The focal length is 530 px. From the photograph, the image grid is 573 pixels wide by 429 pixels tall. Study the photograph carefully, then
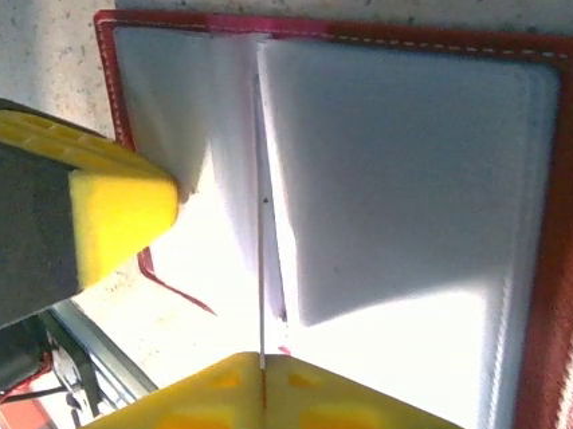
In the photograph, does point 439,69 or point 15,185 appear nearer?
point 439,69

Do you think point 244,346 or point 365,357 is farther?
point 244,346

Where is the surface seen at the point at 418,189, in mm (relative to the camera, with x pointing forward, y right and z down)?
(107, 26, -5)

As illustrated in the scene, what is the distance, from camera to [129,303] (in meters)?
0.273

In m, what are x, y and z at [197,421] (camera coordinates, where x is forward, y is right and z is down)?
(0.071, -0.012, 0.028)

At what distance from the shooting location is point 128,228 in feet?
0.501

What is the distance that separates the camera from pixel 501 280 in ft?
0.335

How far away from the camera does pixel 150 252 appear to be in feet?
0.708

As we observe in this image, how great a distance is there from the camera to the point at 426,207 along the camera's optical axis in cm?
10.7

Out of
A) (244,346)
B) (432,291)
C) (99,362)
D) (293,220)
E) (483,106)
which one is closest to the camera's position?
(483,106)

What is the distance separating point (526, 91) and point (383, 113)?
28 mm

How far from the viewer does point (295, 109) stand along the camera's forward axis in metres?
0.121

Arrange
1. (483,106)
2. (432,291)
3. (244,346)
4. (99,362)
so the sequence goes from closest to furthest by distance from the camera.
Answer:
(483,106)
(432,291)
(244,346)
(99,362)

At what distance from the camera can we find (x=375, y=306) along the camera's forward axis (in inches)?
5.04

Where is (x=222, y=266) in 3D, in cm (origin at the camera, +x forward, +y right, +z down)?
(17.7, -2.2, 1.7)

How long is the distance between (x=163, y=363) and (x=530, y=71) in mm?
237

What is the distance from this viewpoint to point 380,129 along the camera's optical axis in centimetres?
10.8

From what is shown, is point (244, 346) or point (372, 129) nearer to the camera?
point (372, 129)

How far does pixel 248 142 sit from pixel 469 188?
6.0 centimetres

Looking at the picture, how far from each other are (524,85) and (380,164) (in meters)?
0.033

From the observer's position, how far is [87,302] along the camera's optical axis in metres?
0.334

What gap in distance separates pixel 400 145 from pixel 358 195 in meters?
0.017

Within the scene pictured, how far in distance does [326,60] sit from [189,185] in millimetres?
74
